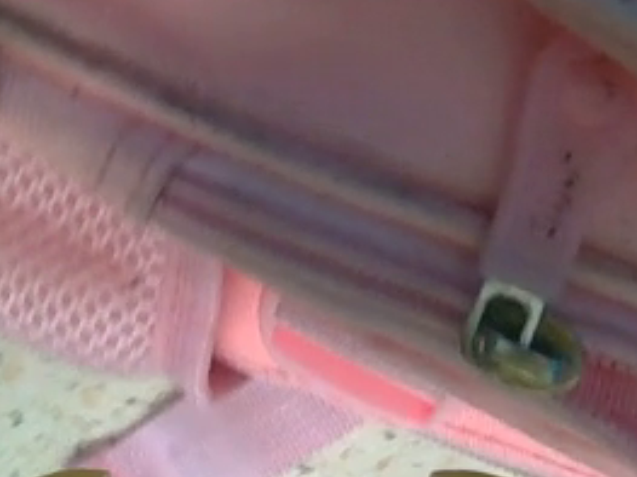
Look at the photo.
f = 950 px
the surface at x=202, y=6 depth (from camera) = 0.113 m.
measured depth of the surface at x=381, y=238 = 0.113 m.
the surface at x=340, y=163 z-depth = 0.113 m.
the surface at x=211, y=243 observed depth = 0.118 m.
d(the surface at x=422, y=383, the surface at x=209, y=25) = 0.052 m.
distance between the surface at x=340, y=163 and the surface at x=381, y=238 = 0.010 m.
